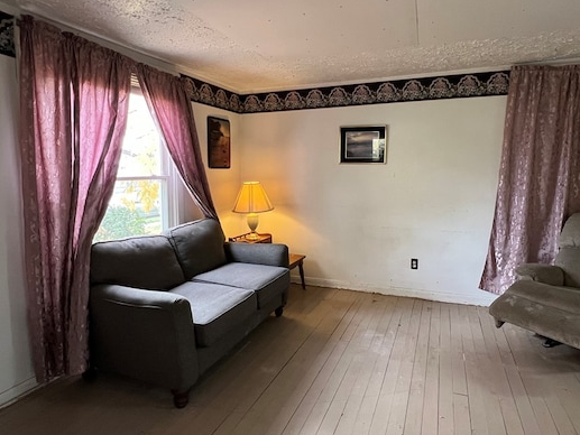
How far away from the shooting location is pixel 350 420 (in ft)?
5.97

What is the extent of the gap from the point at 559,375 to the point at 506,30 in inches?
89.7

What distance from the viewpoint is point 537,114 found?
2725mm

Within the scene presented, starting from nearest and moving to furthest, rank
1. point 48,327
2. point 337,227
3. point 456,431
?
point 456,431 → point 48,327 → point 337,227

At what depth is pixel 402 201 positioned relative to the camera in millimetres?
3438

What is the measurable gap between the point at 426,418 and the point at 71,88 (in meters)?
2.80

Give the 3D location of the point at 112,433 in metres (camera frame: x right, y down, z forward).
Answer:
(-0.88, 1.09, 1.81)

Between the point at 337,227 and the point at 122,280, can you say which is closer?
the point at 122,280

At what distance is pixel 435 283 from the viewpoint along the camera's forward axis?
338 cm

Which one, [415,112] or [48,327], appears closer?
[48,327]

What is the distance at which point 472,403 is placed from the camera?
1898 millimetres

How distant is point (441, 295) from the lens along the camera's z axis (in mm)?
3372

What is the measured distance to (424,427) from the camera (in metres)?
1.74

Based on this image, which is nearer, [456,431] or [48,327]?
[456,431]

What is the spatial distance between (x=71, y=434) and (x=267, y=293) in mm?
1353

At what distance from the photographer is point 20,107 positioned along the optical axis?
197 cm

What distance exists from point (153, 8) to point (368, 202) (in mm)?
2515

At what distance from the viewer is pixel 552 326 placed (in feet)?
6.83

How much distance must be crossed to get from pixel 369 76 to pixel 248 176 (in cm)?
179

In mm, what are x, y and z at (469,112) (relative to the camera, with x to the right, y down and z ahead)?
(1694, -990, 3061)

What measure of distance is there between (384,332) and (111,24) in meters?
2.94

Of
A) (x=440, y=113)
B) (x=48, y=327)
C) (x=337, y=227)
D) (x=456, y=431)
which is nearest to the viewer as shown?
(x=456, y=431)

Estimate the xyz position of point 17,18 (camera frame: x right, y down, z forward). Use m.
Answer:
(-1.52, -1.12, 2.00)
